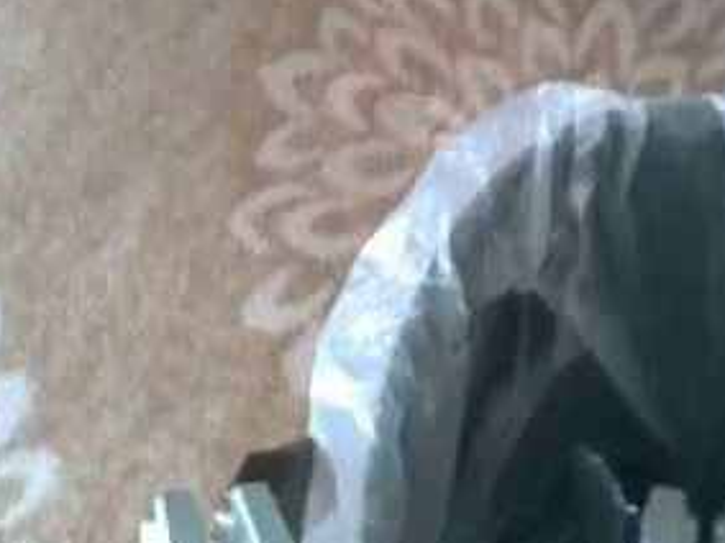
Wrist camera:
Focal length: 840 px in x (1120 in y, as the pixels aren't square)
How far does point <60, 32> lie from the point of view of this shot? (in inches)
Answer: About 27.3 inches.
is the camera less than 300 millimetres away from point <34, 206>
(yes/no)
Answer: No.
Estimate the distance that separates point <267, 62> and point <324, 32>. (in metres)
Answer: About 0.050 metres.
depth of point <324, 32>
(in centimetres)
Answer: About 66.8 centimetres.
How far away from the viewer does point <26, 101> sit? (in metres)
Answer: About 0.663 metres.
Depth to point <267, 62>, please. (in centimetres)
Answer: About 65.9 centimetres.
